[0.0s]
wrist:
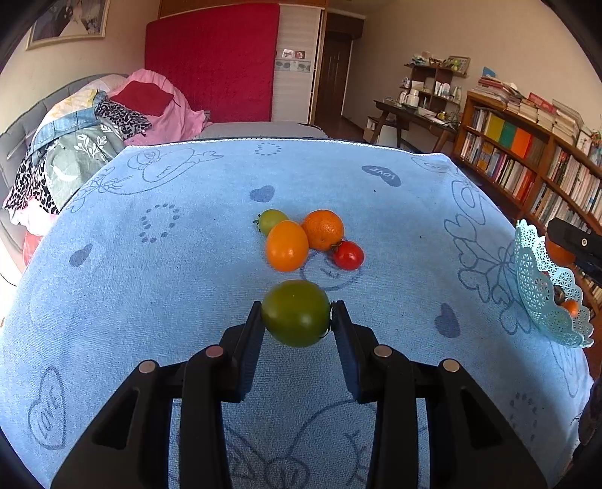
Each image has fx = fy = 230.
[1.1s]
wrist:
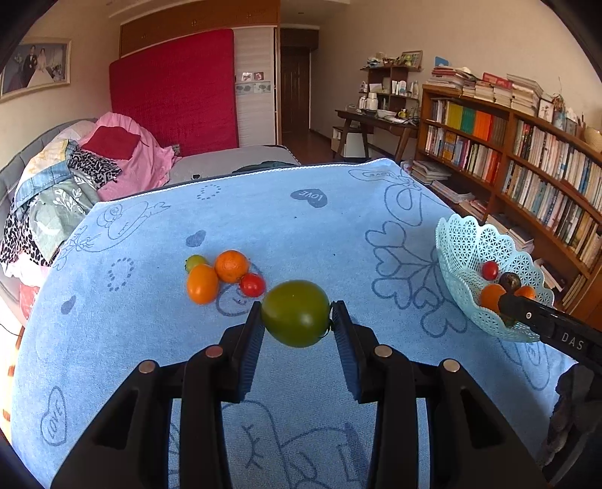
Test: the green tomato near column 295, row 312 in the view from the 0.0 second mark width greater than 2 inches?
No.
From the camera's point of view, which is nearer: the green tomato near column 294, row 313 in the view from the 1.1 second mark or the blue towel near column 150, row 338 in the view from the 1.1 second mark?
The green tomato is the nearer one.
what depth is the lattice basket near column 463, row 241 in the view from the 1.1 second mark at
Maybe 11.0 inches.
